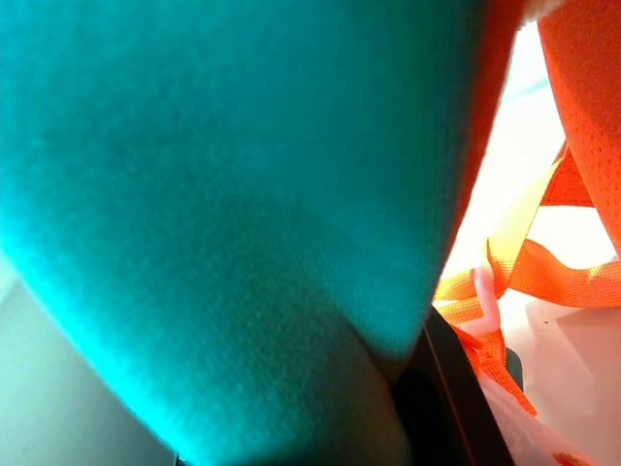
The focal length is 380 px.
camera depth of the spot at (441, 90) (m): 0.050
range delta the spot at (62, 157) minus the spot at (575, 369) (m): -0.132
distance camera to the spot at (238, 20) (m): 0.042
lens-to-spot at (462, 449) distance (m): 0.054
